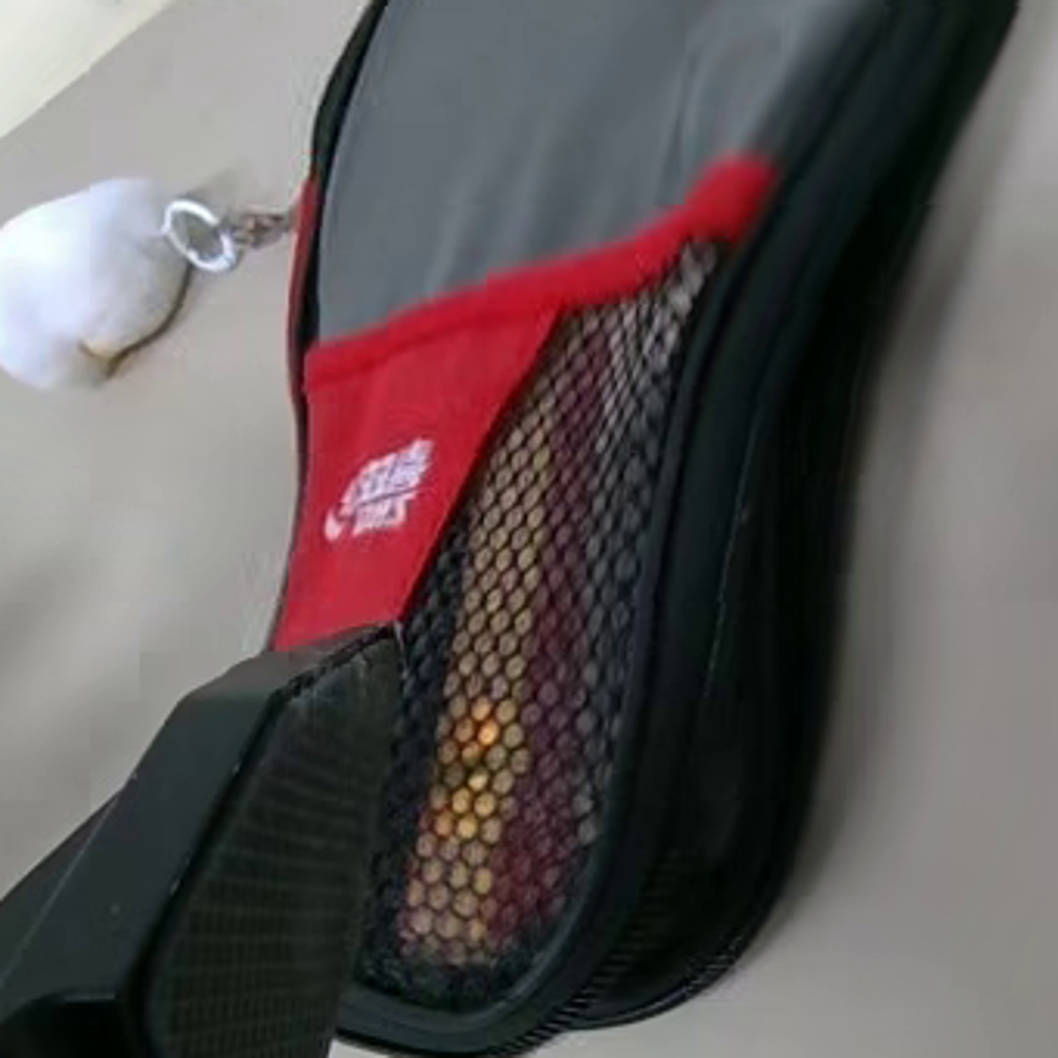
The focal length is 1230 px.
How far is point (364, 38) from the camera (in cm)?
29.4
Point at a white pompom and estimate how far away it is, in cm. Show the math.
Position in the image: (82, 280)
Edges: (50, 201), (111, 367)
Size in the image = √((111 - 50)² + (367 - 201)²) = 177 px
True size ≈ 5.2 cm
Distance from the camera = focal length · true size / size in the image = 1230 · 5.2 / 177 = 36.1 cm
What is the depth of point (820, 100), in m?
0.181
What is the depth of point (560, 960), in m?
0.155
